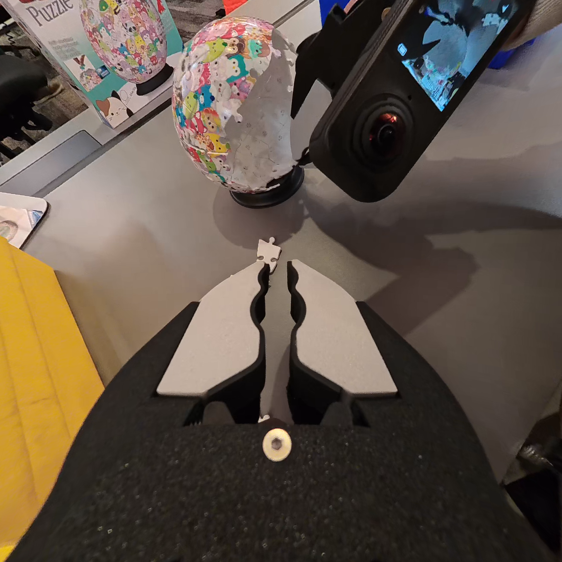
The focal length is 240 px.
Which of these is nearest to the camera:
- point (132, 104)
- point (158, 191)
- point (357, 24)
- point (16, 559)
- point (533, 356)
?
point (16, 559)

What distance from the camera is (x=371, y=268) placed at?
20.8 cm

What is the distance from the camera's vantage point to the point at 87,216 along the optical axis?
12.55 inches

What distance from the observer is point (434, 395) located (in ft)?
0.204

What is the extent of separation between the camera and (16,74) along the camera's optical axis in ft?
3.363

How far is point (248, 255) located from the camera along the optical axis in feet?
0.788

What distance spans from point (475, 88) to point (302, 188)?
0.786ft

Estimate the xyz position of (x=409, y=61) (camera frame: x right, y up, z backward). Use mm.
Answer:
(44, 76, -82)

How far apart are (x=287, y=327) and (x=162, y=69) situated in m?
0.508

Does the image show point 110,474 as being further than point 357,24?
No

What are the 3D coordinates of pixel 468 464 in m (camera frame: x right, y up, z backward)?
(0.039, -0.039, -0.049)

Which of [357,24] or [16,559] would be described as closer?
[16,559]

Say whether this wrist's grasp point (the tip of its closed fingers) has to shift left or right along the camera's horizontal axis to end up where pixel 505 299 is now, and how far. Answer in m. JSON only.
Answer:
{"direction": "right", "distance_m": 0.169}

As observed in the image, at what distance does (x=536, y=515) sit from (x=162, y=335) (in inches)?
8.50

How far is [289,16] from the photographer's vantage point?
0.465 m

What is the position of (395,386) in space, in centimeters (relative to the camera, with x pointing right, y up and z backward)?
(3.1, -2.9, -6.4)

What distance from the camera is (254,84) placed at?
162 millimetres

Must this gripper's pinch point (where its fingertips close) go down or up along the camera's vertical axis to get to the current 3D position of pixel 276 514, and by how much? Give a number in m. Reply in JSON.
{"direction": "down", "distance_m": 0.050}

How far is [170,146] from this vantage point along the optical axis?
35.1 cm

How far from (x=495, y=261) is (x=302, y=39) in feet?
1.596

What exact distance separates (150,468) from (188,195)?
303mm

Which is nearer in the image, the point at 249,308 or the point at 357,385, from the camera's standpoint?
the point at 357,385

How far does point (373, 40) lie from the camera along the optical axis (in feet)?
0.280

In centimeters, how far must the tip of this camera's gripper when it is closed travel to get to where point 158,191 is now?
25.7

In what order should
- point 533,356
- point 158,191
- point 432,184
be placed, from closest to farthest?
point 533,356 → point 432,184 → point 158,191

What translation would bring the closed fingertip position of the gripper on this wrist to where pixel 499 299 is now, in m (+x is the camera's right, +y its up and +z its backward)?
(0.166, -0.023, -0.034)

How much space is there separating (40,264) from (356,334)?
352 mm
